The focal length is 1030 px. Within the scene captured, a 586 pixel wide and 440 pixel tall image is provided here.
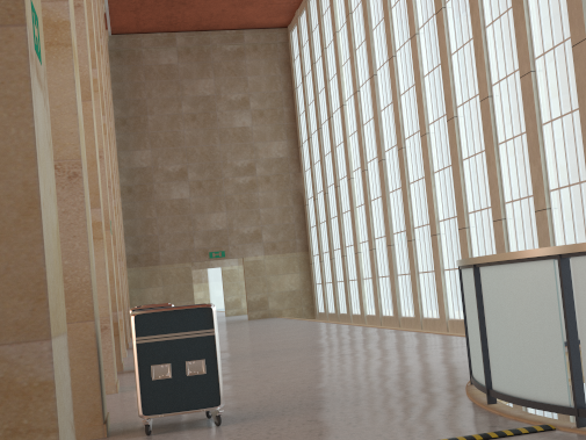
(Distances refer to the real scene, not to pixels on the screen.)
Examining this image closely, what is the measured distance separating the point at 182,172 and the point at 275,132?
5.99 m

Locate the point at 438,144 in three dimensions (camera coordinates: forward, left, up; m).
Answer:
(34.34, -4.90, 2.55)

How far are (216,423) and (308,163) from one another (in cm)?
4736

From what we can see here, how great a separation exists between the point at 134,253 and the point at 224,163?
742 cm

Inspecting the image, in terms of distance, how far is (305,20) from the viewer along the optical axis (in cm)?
5702

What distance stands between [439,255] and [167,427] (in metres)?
22.4

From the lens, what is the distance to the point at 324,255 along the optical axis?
57532mm

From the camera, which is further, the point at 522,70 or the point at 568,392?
the point at 522,70

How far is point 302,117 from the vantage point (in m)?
60.8

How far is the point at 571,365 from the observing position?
963cm

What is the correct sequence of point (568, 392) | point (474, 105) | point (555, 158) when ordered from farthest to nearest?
point (474, 105) → point (555, 158) → point (568, 392)

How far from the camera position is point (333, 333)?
111 feet

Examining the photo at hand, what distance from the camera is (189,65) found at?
61.6 meters

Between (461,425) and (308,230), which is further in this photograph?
(308,230)

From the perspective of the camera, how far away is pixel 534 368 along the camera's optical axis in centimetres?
1043

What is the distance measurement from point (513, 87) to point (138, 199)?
1444 inches

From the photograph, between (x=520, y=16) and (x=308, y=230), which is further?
(x=308, y=230)

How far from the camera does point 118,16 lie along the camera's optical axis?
57356 millimetres

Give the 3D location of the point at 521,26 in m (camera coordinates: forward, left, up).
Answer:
(25.78, -5.84, 4.96)

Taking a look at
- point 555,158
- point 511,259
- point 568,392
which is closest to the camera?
point 568,392

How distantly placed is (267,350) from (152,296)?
32561mm

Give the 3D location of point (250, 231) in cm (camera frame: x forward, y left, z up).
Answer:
(6135, 249, -68)

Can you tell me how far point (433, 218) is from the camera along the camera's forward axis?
3514 cm
